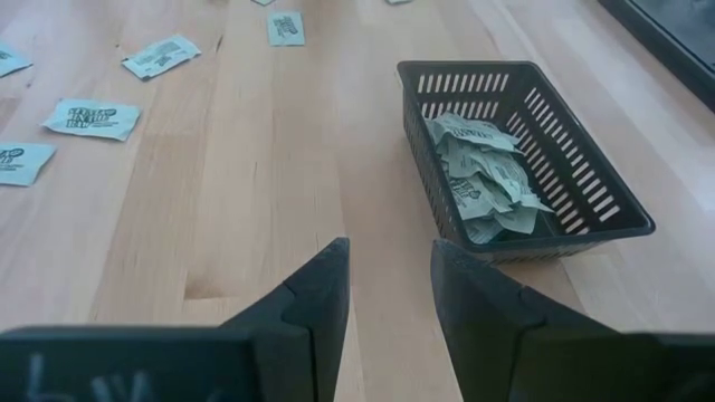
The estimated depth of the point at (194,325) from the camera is 19.2 centimetres.
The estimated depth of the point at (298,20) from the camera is 38.2 centimetres.
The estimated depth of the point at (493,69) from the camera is 27.7 centimetres.
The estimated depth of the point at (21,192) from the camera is 22.7 centimetres.
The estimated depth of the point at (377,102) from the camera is 31.5 centimetres.
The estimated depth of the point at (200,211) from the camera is 23.3 centimetres.
